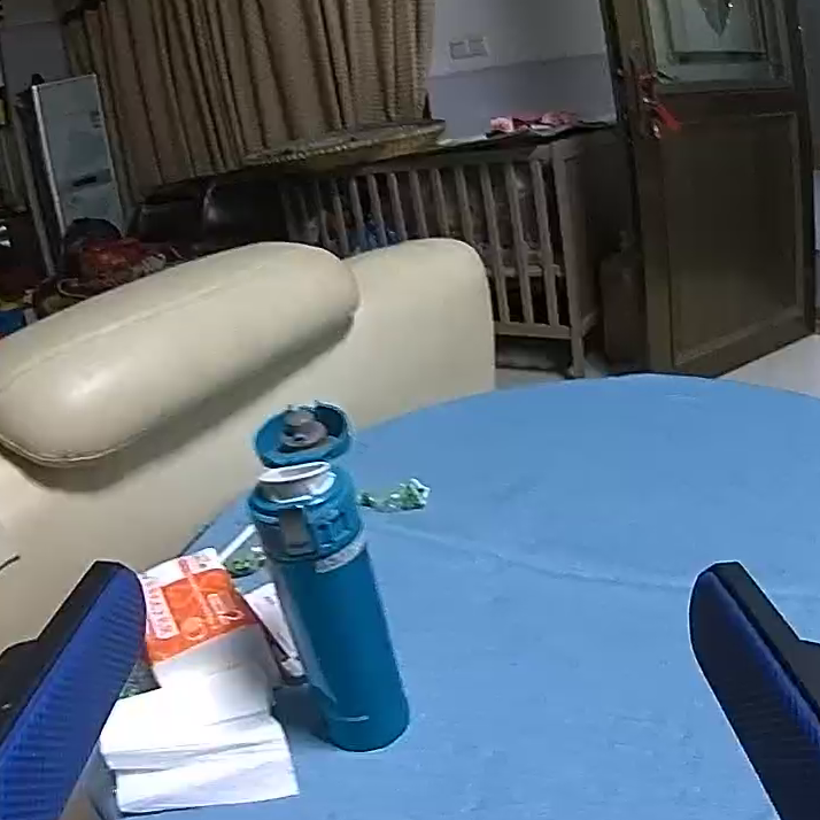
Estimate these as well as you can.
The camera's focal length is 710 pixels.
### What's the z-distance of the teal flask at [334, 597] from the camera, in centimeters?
40.0 centimeters

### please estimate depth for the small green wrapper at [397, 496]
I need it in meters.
0.752 meters

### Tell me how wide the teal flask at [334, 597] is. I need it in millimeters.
60 millimeters

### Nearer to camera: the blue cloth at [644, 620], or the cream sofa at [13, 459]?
The blue cloth

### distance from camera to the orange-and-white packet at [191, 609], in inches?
19.8 inches

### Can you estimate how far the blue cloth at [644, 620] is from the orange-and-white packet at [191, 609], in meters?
0.353 meters

